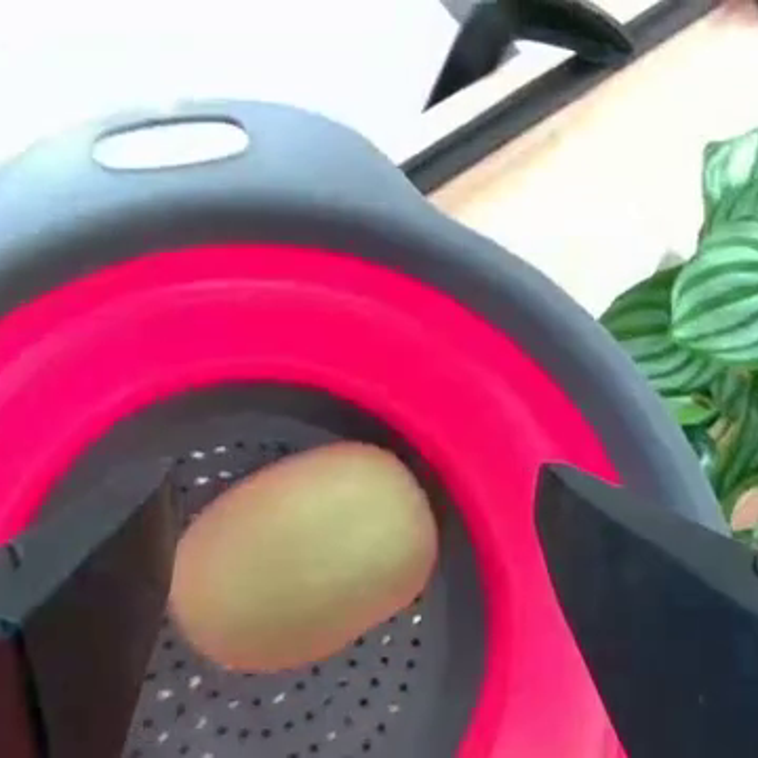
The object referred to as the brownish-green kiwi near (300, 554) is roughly 7.1 centimetres long.
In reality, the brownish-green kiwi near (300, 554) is 4.8 centimetres wide.
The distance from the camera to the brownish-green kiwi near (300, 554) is 16.4 centimetres.
